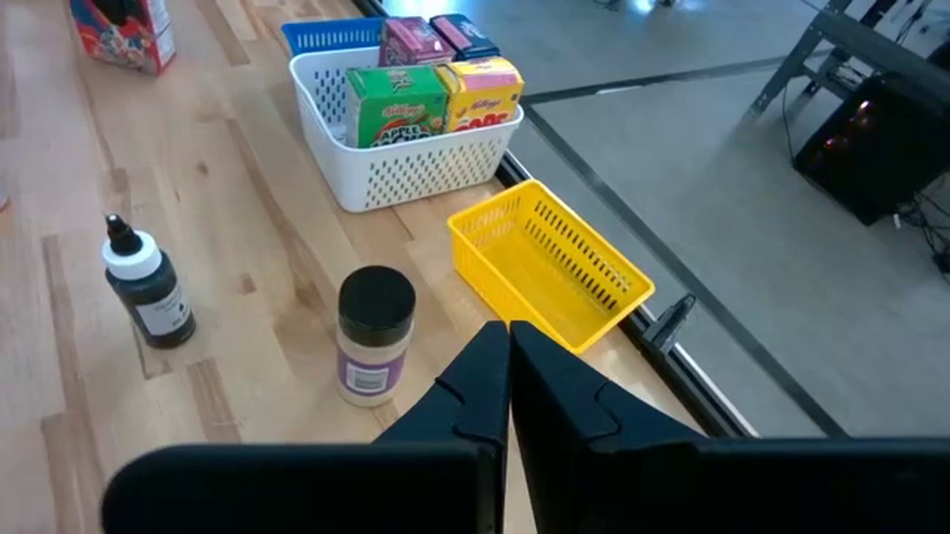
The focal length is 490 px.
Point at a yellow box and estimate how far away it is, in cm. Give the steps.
Pixel: (483, 82)
Edges: (477, 60), (487, 125)
Apparent span = sqrt((487 - 477)^2 + (125 - 60)^2) = 66 px
Actual span: about 5.5 cm
Distance = focal length * actual span / apparent span = 490 * 5.5 / 66 = 40.8 cm
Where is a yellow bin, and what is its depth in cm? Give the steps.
Pixel: (555, 281)
Edges: (472, 207), (609, 328)
Apparent span = sqrt((609 - 472)^2 + (328 - 207)^2) = 183 px
Actual span: about 16.0 cm
Distance = focal length * actual span / apparent span = 490 * 16.0 / 183 = 42.8 cm
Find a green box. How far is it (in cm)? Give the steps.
Pixel: (397, 95)
Edges: (348, 108), (446, 104)
Apparent span = sqrt((446 - 348)^2 + (108 - 104)^2) = 98 px
Actual span: about 7.9 cm
Distance = focal length * actual span / apparent span = 490 * 7.9 / 98 = 39.5 cm
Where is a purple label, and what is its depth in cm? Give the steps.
Pixel: (367, 378)
Edges: (338, 372), (399, 373)
Apparent span = sqrt((399 - 338)^2 + (373 - 372)^2) = 61 px
Actual span: about 4.0 cm
Distance = focal length * actual span / apparent span = 490 * 4.0 / 61 = 32.1 cm
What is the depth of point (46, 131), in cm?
44.1
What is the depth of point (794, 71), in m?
2.466
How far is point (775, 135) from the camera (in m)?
2.492
